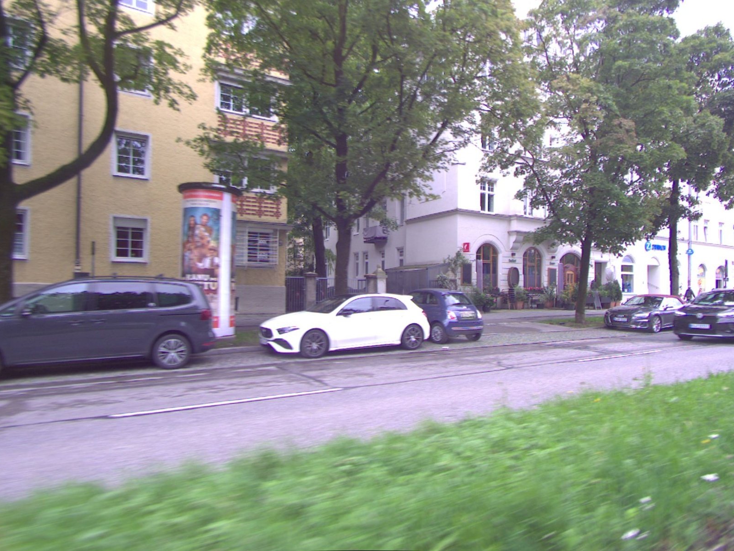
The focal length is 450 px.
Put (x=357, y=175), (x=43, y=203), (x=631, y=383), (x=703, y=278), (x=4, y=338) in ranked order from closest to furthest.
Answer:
1. (x=631, y=383)
2. (x=4, y=338)
3. (x=357, y=175)
4. (x=43, y=203)
5. (x=703, y=278)

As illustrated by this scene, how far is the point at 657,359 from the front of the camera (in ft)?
30.4

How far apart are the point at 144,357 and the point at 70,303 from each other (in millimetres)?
2223

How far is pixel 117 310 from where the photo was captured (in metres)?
8.27

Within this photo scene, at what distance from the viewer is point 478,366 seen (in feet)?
27.8

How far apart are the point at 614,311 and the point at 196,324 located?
15.6 meters

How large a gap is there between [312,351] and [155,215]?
1085 cm

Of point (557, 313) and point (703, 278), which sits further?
point (703, 278)

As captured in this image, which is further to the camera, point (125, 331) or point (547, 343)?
point (547, 343)

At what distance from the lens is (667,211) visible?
22041 millimetres

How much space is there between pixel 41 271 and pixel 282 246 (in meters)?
8.72

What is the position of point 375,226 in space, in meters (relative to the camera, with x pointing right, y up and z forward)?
(0.66, 3.42, 32.85)

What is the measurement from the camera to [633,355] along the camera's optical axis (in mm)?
9805

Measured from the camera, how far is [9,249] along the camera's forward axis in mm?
9595

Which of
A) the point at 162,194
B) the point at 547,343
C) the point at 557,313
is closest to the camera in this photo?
the point at 547,343

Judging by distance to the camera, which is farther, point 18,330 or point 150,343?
point 150,343

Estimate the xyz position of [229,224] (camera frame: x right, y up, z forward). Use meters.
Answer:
(-3.60, 1.28, 11.83)

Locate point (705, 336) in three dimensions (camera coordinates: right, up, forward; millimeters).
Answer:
(10375, -1799, 13773)

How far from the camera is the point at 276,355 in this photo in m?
9.98

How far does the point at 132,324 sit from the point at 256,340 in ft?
13.4

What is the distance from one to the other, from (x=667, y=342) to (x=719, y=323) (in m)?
2.93

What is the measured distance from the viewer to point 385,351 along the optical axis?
1087 centimetres

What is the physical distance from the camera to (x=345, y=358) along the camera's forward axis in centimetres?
1025
